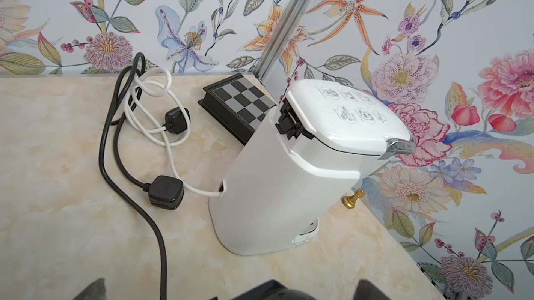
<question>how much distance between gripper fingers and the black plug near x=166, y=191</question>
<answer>11 inches.</answer>
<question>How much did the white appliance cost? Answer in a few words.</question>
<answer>Can't tell from the photo.</answer>
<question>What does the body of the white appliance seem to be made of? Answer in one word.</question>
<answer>Plastic</answer>
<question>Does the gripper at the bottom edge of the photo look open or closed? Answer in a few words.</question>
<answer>It looks open.</answer>
